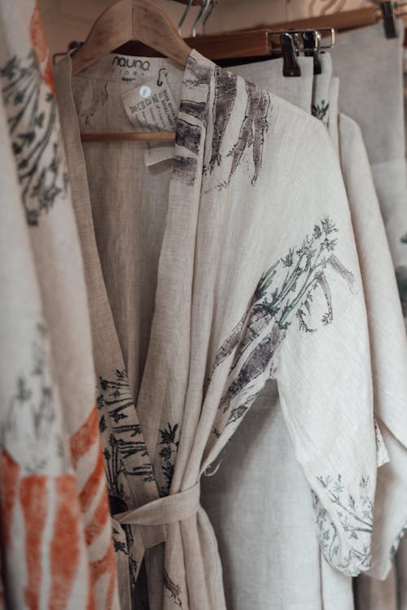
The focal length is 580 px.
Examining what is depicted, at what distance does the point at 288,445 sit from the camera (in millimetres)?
700

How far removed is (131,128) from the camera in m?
0.63

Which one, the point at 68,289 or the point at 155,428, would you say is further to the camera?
the point at 155,428

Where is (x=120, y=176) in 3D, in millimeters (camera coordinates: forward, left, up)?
(630, 90, 138)

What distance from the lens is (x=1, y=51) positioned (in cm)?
33

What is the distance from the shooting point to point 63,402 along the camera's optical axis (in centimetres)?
35

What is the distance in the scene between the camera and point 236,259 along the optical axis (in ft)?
2.02

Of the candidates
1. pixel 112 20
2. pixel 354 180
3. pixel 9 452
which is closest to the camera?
pixel 9 452

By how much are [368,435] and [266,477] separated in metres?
0.16

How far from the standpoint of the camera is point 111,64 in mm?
605

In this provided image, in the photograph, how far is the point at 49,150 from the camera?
34 centimetres

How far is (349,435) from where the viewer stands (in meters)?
0.60

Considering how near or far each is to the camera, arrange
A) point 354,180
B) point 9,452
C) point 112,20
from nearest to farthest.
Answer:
point 9,452 < point 112,20 < point 354,180

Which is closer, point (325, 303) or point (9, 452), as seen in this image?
point (9, 452)

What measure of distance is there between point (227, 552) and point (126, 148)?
1.61ft

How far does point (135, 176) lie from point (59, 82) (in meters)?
0.13

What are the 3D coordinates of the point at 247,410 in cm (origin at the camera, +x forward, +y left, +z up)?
(63, -5, -11)

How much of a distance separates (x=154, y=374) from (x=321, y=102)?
376 millimetres

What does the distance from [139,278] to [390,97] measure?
0.46m

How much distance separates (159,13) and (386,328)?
1.32 feet

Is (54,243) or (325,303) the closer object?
(54,243)

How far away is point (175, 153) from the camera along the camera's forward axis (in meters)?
0.58

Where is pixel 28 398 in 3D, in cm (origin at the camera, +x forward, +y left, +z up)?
(31, 9, -5)
